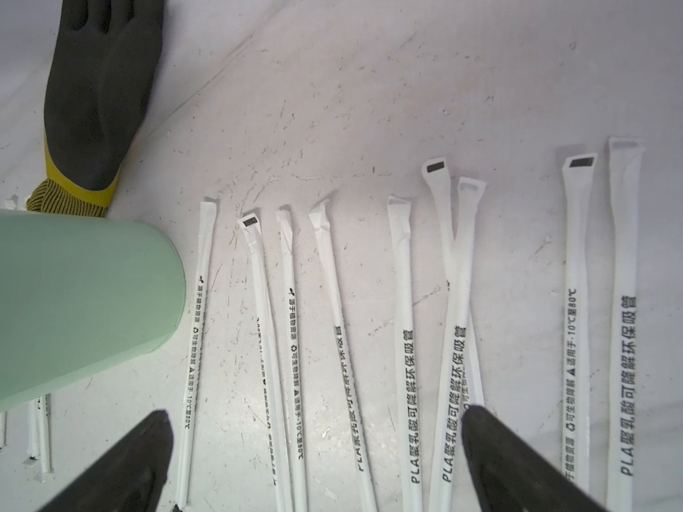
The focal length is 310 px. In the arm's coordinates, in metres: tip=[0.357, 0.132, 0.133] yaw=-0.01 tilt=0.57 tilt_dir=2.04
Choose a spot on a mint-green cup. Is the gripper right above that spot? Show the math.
Mint-green cup: at (22, 300)
Where the gripper would land: (364, 337)
Offset right in the image: about -0.138 m
Offset up in the image: about 0.030 m
Image right, in the arm's axes = (cos(yaw), sin(yaw)) = (cos(-0.01), sin(-0.01)) = (1.000, -0.010)
Image up, in the arm's axes = (-sin(yaw), cos(yaw)) = (0.010, 1.000)
Move = offset right * image right + offset up * image up = -0.138 * (1.000, -0.010) + 0.030 * (0.010, 1.000) = (-0.138, 0.031) m
New position = tip + move = (0.357, 0.132) + (-0.138, 0.031) = (0.219, 0.163) m
Distance to move = sqrt((-0.138)^2 + 0.031^2) = 0.141 m
Lined up (within 0.02 m)? 0.141 >= 0.02, so no
